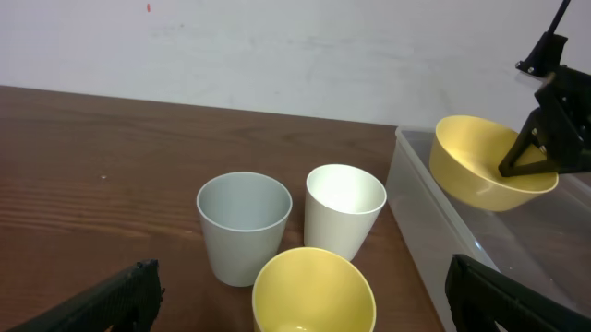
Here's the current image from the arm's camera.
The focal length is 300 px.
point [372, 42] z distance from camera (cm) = 53
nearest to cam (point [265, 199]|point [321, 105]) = point [265, 199]
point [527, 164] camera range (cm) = 30
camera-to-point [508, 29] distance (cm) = 53
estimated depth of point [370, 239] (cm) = 35
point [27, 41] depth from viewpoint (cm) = 51
